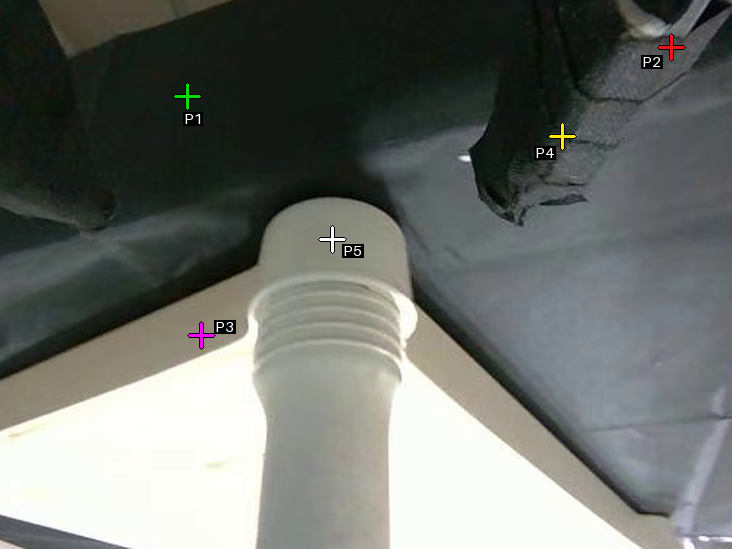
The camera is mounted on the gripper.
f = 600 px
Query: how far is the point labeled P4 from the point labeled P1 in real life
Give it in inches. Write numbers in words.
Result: seven inches
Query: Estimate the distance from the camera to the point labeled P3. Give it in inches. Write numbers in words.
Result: nine inches
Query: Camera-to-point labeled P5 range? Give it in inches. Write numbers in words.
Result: eight inches
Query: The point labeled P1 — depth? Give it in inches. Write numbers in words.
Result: eight inches
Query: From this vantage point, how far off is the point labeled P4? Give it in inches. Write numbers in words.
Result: three inches
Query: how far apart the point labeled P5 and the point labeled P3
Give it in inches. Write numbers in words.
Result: three inches
